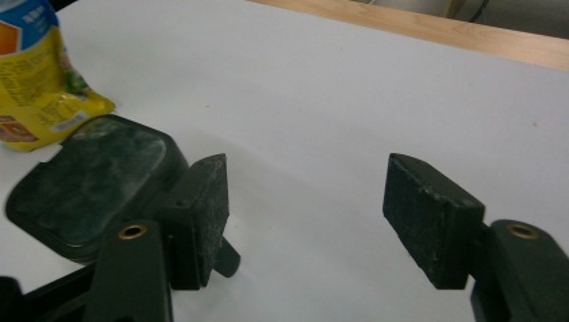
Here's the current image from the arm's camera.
Looking through the camera, the pouch near (42, 87) is about twenty-five centimetres away.
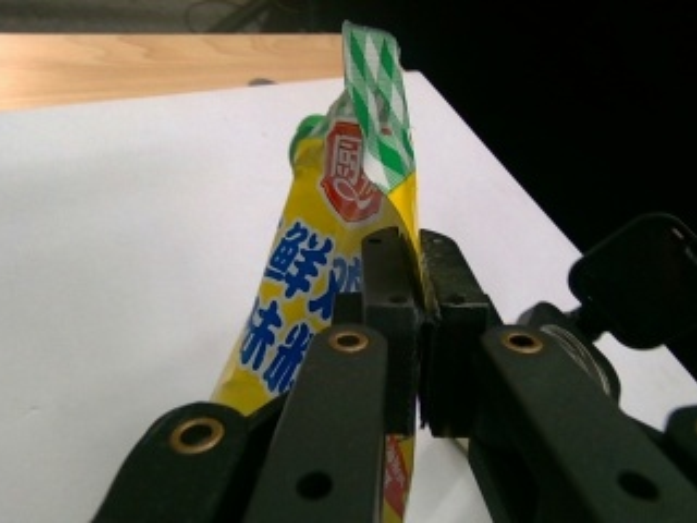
Looking through the camera, the surface at (25, 234) is about twenty-four centimetres away.
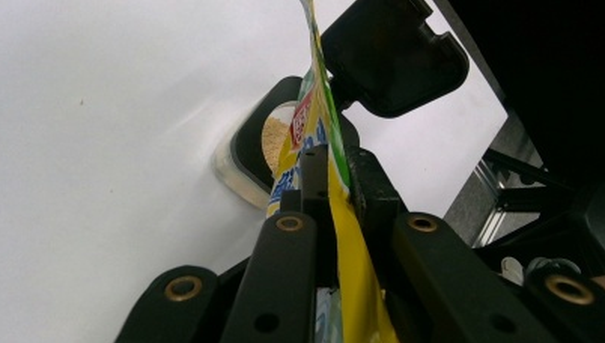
Looking through the camera, the container near (243, 157) is about nineteen centimetres away.
